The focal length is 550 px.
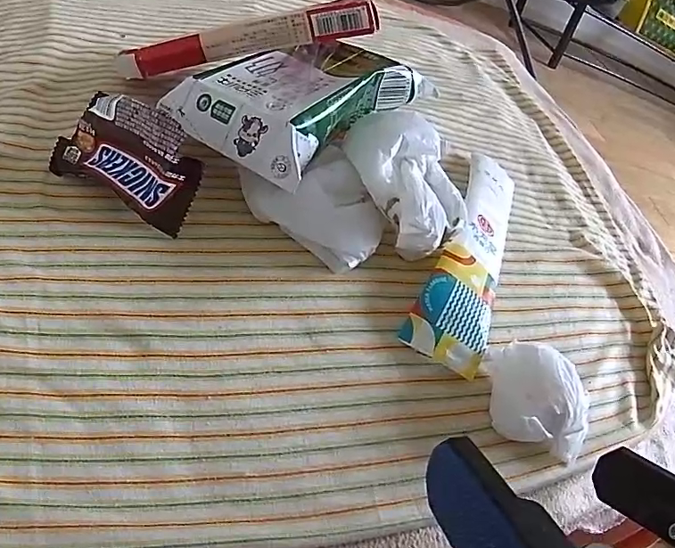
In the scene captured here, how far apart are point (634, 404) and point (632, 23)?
2.05 meters

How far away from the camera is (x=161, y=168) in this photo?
0.24 m

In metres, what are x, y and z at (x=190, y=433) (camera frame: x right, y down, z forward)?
(-0.054, 0.061, 0.197)

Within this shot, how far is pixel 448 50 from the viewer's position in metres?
0.53

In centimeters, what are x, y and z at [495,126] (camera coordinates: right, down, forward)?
(14.0, -12.4, 45.0)

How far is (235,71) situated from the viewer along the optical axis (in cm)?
28.1

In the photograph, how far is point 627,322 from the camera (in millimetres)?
350

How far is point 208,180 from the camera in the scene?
0.28m

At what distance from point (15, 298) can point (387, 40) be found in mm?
413

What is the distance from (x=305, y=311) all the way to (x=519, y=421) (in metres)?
0.11

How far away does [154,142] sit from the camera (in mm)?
235

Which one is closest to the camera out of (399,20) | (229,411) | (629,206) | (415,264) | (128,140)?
(229,411)

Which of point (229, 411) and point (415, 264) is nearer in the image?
point (229, 411)

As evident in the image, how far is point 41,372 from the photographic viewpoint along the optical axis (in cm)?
18.7

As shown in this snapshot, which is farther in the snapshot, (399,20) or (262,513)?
(399,20)

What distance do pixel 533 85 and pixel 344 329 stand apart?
19.39 inches

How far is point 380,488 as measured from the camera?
211mm

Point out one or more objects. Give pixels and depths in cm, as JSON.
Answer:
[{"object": "striped cloth", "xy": [51, 344], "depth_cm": 19.5}]
